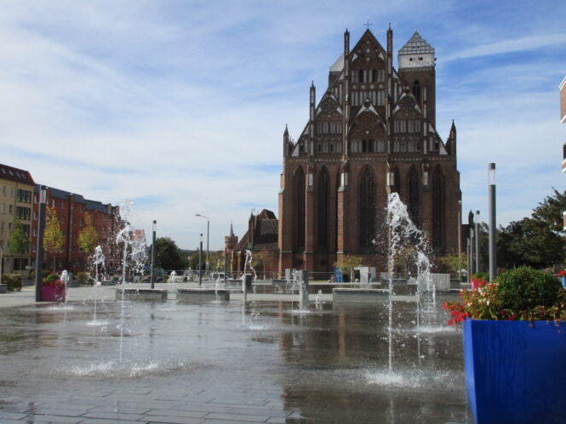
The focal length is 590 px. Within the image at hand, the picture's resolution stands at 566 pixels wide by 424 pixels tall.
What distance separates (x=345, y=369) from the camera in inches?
321

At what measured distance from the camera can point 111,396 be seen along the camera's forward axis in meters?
6.42

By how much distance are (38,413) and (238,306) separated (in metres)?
15.5

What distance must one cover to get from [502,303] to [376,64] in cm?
6306

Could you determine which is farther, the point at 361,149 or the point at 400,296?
the point at 361,149

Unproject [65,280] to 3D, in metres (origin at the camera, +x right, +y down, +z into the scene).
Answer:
(-8.31, 2.64, 22.53)

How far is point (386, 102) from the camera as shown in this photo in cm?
6351

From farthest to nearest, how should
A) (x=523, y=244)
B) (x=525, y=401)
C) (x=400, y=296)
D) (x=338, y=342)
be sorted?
(x=523, y=244), (x=400, y=296), (x=338, y=342), (x=525, y=401)

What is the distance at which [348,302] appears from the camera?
2403 centimetres

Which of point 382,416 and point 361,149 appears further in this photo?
point 361,149

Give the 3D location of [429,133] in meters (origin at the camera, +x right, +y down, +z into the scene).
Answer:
(15.78, -8.44, 62.96)

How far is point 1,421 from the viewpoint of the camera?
5340 millimetres

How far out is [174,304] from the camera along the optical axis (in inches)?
872

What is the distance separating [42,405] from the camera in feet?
19.4

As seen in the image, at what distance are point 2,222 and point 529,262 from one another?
206 feet

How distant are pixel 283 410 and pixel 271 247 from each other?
226ft

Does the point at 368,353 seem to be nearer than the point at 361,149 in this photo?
Yes

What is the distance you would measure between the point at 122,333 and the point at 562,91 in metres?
29.8

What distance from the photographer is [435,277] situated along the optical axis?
32.0 metres

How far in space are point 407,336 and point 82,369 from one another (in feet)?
22.5

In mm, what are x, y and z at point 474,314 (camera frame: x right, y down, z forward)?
(1808, 972, 5520)

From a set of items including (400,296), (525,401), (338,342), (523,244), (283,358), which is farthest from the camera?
(523,244)

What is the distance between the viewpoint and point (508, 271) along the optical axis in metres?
5.80
